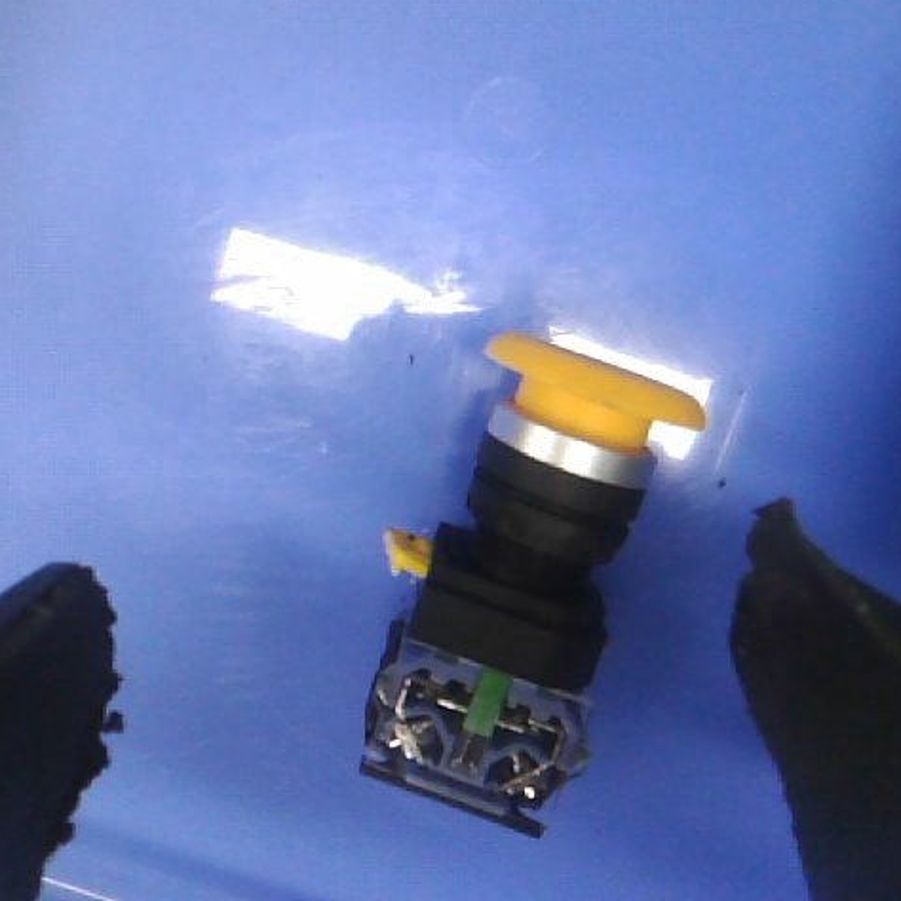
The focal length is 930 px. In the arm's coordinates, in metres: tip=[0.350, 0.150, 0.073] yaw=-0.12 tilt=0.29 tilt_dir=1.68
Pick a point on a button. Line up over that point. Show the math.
Button: at (527, 576)
Where the gripper would land: (432, 575)
Gap right in the image ≈ 0.016 m
Gap up in the image ≈ 0.000 m
Image right, in the arm's axes = (cos(yaw), sin(yaw)) = (cos(-0.12), sin(-0.12)) = (0.993, -0.120)
Image up, in the arm's axes = (-sin(yaw), cos(yaw)) = (0.120, 0.993)
Move = gap right · image right + gap up · image up = 0.016 · (0.993, -0.120) + 0.000 · (0.120, 0.993) = (0.016, -0.002) m
Target = tip + move = (0.350, 0.150) + (0.016, -0.002) = (0.366, 0.148) m
Length of the move = √(0.016² + (-0.002)²) = 0.016 m
Lined up already (within 0.02 m)? 0.016 < 0.02, so yes
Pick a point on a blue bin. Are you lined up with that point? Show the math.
Blue bin: at (156, 447)
Where the gripper would land: (432, 575)
Gap right in the image ≈ -0.056 m
Gap up in the image ≈ 0.017 m
Image right, in the arm's axes = (cos(yaw), sin(yaw)) = (cos(-0.12), sin(-0.12)) = (0.993, -0.120)
Image up, in the arm's axes = (-sin(yaw), cos(yaw)) = (0.120, 0.993)
Move = gap right · image right + gap up · image up = -0.056 · (0.993, -0.120) + 0.017 · (0.120, 0.993) = (-0.054, 0.024) m
Target = tip + move = (0.350, 0.150) + (-0.054, 0.024) = (0.296, 0.174) m
Length of the move = √((-0.054)² + 0.024²) = 0.059 m
Lined up (within 0.02 m)? 0.059 ≥ 0.02, so no
